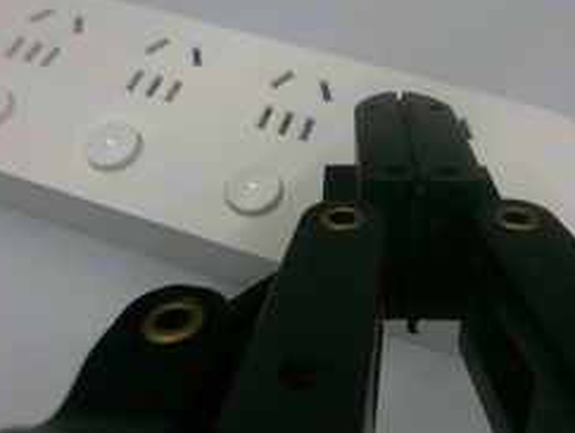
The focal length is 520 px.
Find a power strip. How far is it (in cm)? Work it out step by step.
Pixel: (150, 124)
Edges: (215, 274), (274, 41)
Size in the image = sqrt((274 - 215)^2 + (274 - 41)^2) = 240 px
True size: about 7.3 cm
Distance from the camera = focal length * true size / size in the image = 520 * 7.3 / 240 = 15.8 cm
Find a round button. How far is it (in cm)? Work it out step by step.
Pixel: (253, 191)
Edges: (226, 190), (281, 190)
Size in the image = 281 - 226 = 55 px
True size: about 1.4 cm
Distance from the camera = focal length * true size / size in the image = 520 * 1.4 / 55 = 13.2 cm
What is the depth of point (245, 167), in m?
0.139
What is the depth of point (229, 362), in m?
0.062
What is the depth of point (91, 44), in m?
0.161
